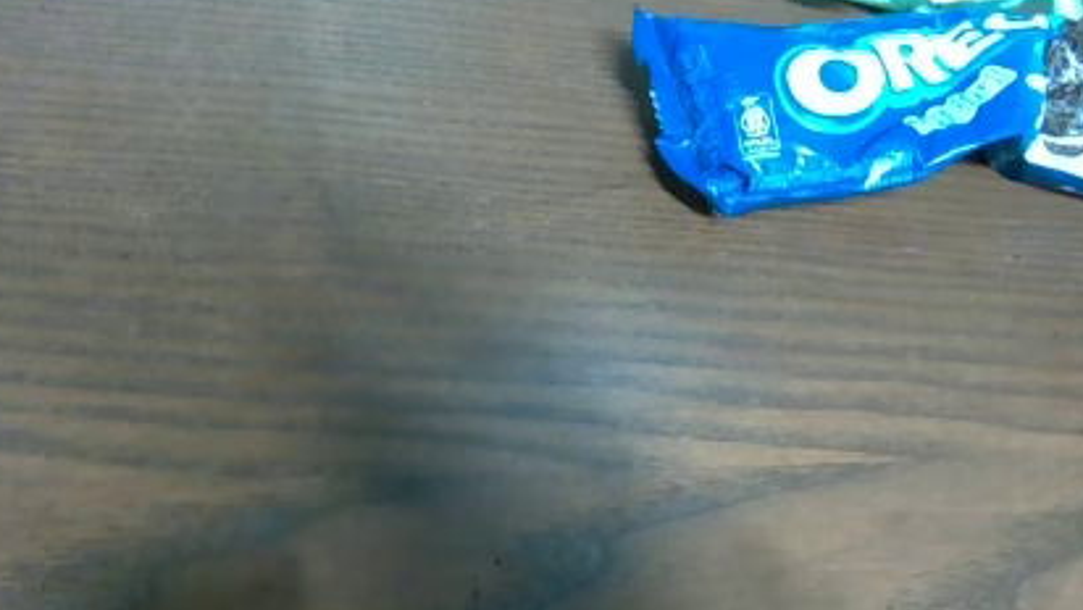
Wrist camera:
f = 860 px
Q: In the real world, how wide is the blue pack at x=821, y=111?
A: 4.8 cm
